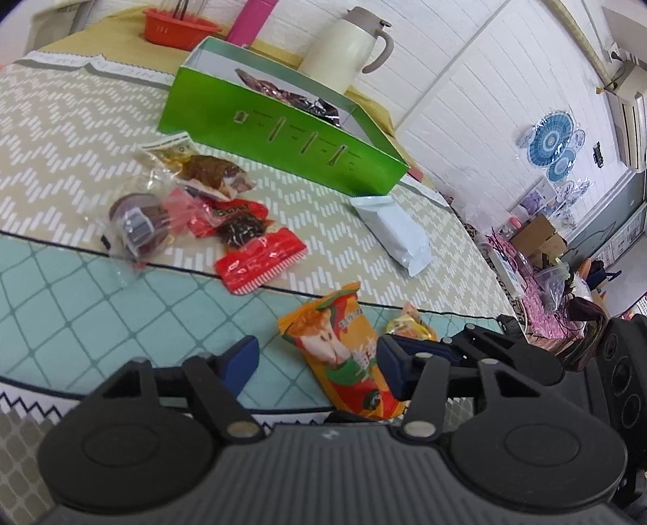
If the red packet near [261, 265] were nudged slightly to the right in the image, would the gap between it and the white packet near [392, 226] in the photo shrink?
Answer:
yes
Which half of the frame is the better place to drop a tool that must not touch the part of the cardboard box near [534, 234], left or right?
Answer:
left
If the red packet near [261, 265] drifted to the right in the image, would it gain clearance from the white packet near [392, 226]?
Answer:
no
